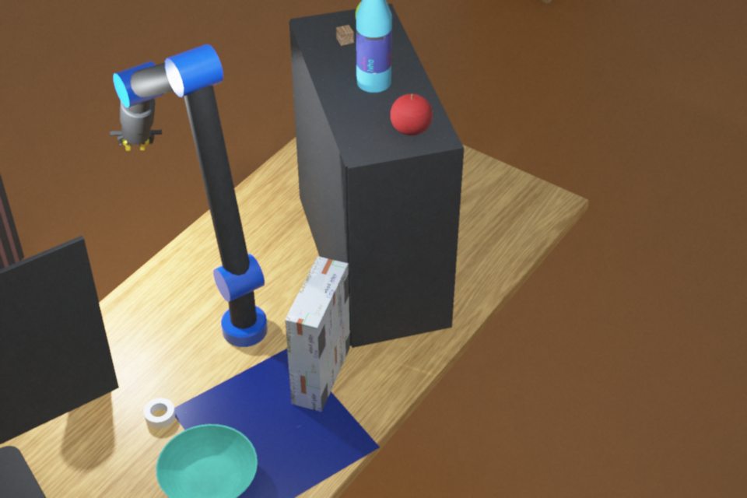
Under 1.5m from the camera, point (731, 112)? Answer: No.
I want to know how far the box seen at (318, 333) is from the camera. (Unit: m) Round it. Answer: 2.0
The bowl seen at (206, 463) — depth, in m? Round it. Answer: 2.1
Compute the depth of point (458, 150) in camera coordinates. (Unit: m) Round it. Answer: 2.0
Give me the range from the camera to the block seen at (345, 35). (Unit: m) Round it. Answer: 2.2
